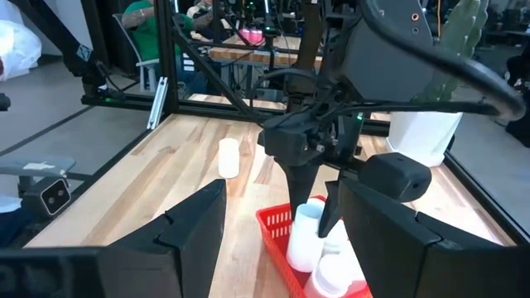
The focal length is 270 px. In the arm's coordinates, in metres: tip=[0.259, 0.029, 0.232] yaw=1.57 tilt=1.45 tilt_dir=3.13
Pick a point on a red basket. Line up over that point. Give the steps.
Red basket: pixel (273, 216)
Spot straight below the gripper: below the image
Offset right in the image ≈ 0.010 m
Offset up in the image ≈ 0.208 m
Image right, in the arm's axes = (cos(yaw), sin(yaw)) = (cos(1.57), sin(1.57)) = (0.001, 1.000)
Image up, in the arm's axes = (-sin(yaw), cos(yaw)) = (-1.000, 0.001)
Move = offset right · image right + offset up · image up = 0.010 · (0.001, 1.000) + 0.208 · (-1.000, 0.001) = (-0.208, 0.010) m
Goal = tip + move = (0.259, 0.029) + (-0.208, 0.010) = (0.051, 0.039) m
Distance to move = √((-0.208)² + 0.010²) = 0.208 m
Already lined up (within 0.02 m)? 0.208 ≥ 0.02, so no
